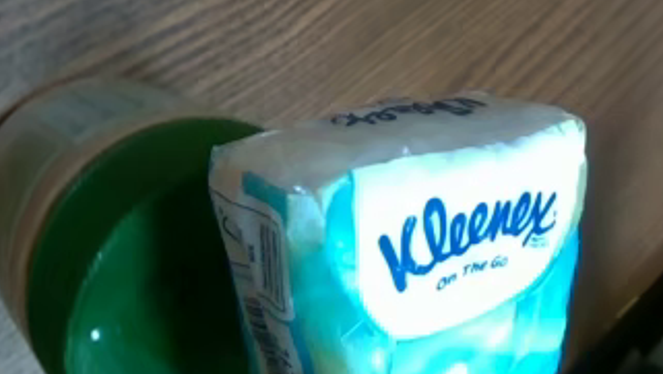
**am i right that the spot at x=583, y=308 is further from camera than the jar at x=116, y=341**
Yes

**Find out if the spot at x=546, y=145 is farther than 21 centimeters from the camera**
No

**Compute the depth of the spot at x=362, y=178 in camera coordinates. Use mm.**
79 millimeters

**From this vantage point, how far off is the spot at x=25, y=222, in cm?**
12.2 centimeters

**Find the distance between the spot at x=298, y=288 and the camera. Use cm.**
8.0 centimeters

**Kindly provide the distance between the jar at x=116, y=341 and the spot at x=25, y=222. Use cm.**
3.1 centimeters

